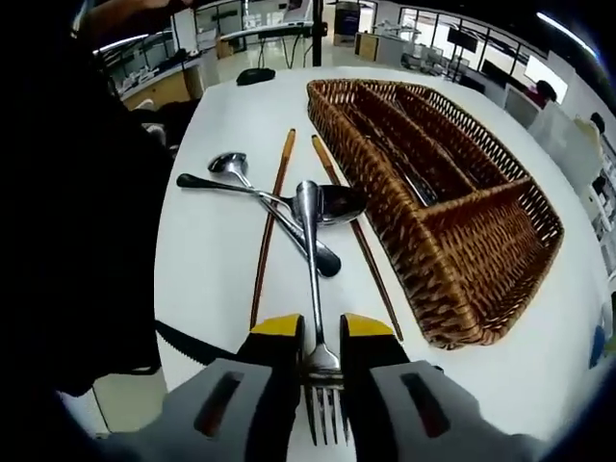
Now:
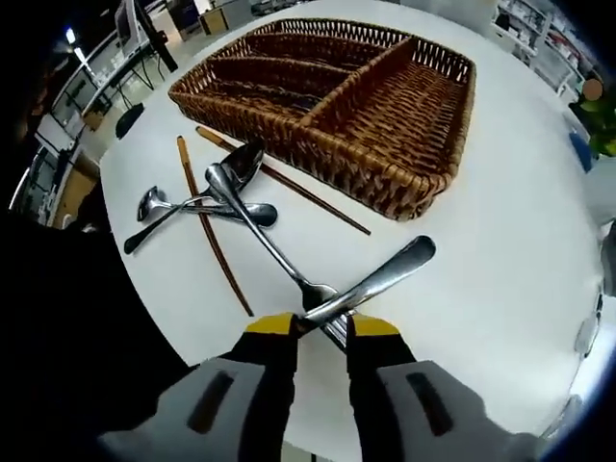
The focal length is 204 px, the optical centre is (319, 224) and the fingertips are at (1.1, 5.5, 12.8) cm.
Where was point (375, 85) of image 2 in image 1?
[482, 209]
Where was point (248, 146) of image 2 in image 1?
[355, 194]
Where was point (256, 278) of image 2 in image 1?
[281, 307]
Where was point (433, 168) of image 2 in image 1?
[483, 316]
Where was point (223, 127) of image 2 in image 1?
[339, 155]
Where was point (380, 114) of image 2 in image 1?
[472, 239]
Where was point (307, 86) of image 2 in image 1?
[429, 172]
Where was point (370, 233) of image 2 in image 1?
[402, 340]
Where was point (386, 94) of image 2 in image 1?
[484, 223]
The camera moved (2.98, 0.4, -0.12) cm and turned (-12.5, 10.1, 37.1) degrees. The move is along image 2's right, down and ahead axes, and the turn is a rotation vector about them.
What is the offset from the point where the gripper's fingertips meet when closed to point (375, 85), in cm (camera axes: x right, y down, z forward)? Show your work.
In image 1: (482, 209)
Lens distortion: too large to triangulate
Depth by eye ≈ 17.1 cm
Right of the camera ≈ 5.9 cm
Down from the camera ≈ -14.6 cm
Offset = (right, down, depth) − fingertips = (5.9, -14.6, 17.1) − (1.1, 5.5, 12.8) = (4.8, -20.1, 4.3) cm
Is that point where the fingertips would close? no
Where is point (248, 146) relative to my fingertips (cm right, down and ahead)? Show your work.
In image 1: (355, 194)
Lens distortion: too large to triangulate
Depth by eye ≈ 15.6 cm
Right of the camera ≈ -5.9 cm
Down from the camera ≈ -6.6 cm
Offset = (right, down, depth) − fingertips = (-5.9, -6.6, 15.6) − (1.1, 5.5, 12.8) = (-7.0, -12.1, 2.8) cm
Is that point where the fingertips would close? no
